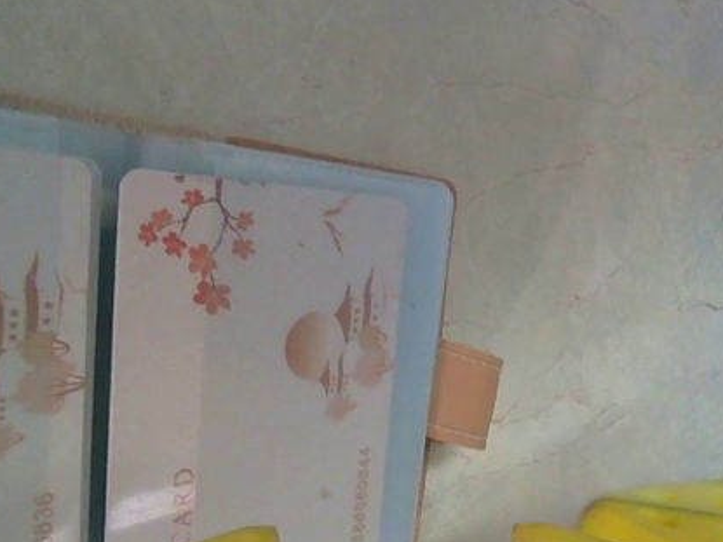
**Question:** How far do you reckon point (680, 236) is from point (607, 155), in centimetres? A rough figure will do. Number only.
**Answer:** 5

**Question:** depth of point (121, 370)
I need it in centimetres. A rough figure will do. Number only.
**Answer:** 11

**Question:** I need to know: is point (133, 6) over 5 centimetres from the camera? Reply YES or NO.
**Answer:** YES

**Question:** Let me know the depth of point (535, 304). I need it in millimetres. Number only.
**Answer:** 188

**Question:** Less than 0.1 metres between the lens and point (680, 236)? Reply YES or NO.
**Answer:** NO

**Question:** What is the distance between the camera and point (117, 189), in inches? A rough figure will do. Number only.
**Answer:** 4

